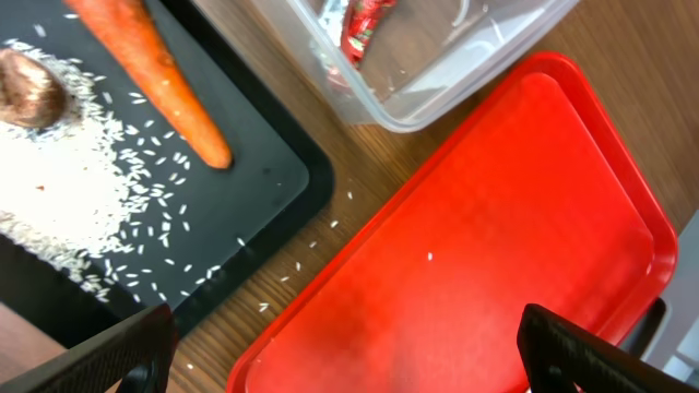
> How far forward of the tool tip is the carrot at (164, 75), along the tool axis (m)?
0.146 m.
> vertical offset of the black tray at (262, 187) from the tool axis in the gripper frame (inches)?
1.3 in down.
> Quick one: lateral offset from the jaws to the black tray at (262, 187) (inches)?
2.5 in left.
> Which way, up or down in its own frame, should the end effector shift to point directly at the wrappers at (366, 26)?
Up.
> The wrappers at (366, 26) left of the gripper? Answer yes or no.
No.
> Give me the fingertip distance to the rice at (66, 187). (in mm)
221 mm.
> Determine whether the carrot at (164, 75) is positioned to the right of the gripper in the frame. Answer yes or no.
No.
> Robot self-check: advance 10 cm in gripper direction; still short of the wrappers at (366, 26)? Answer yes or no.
Yes.
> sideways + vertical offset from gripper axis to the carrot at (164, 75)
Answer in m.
0.109 m left and 0.045 m up.
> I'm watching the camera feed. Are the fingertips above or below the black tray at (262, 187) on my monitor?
Below.
